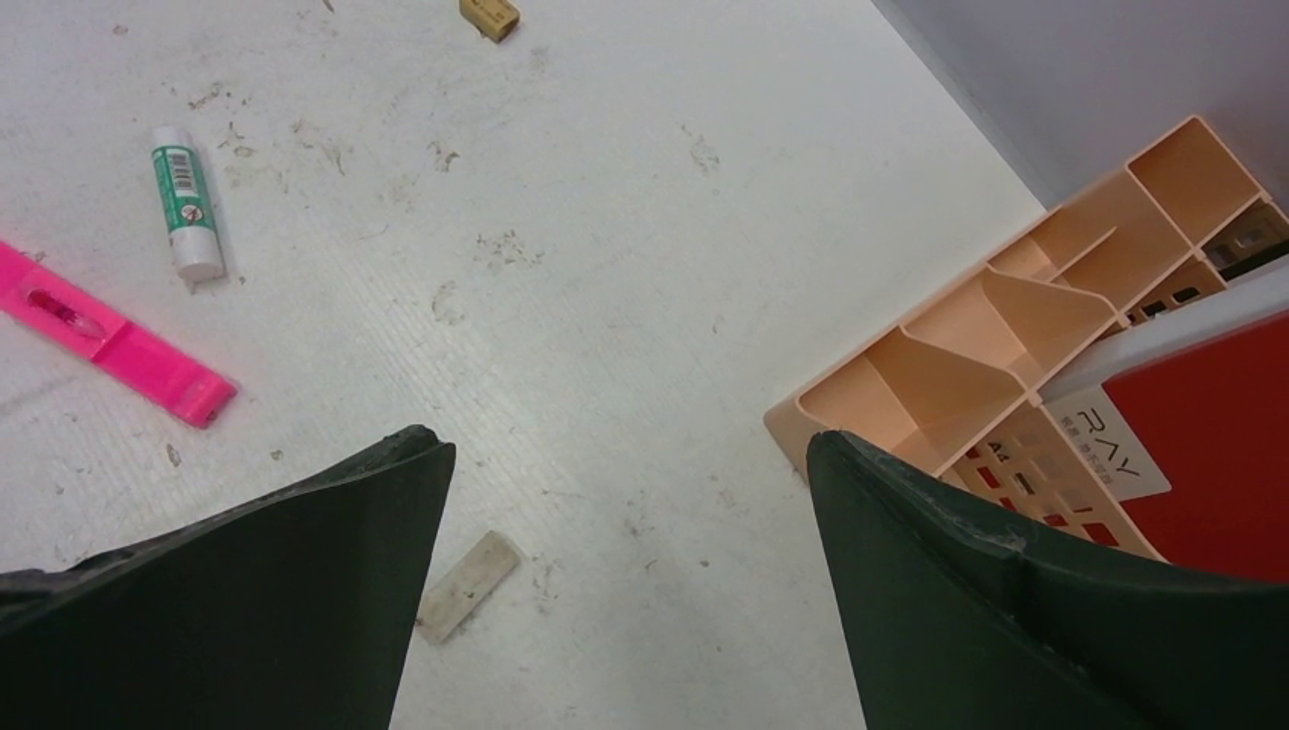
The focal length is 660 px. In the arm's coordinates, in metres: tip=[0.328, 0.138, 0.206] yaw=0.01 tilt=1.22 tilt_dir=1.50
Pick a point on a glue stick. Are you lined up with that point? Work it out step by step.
Glue stick: pixel (177, 163)
Going straight down, the gripper lands at: (545, 528)
Error right in the picture ~ -0.196 m
Error up in the picture ~ 0.172 m
Picture right, in the arm's axes = (cos(yaw), sin(yaw)) = (cos(0.01), sin(0.01)) = (1.000, 0.010)
Picture up, in the arm's axes = (-sin(yaw), cos(yaw)) = (-0.010, 1.000)
Move = error right * picture right + error up * picture up = -0.196 * (1.000, 0.010) + 0.172 * (-0.010, 1.000) = (-0.198, 0.170) m
New position = tip + move = (0.328, 0.138) + (-0.198, 0.170) = (0.130, 0.308) m
Length of the move = sqrt((-0.198)**2 + 0.170**2) = 0.261 m
Lined up (within 0.02 m)? 0.261 >= 0.02, so no
